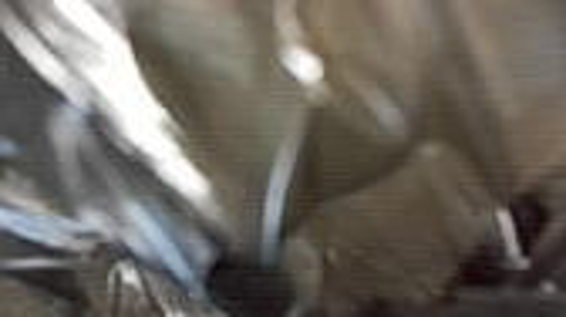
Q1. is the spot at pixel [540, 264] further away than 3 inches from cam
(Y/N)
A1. Y

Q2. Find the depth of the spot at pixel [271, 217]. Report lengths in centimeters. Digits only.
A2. 13.2

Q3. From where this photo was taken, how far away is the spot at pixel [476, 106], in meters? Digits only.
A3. 0.135

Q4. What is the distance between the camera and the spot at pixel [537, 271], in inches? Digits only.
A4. 5.2

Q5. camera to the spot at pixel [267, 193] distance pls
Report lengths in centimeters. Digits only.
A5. 13.2

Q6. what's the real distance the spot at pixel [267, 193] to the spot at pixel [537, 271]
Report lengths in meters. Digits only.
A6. 0.123

